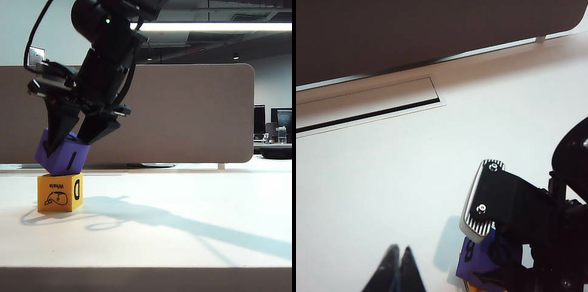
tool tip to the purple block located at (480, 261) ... 23.9 cm.
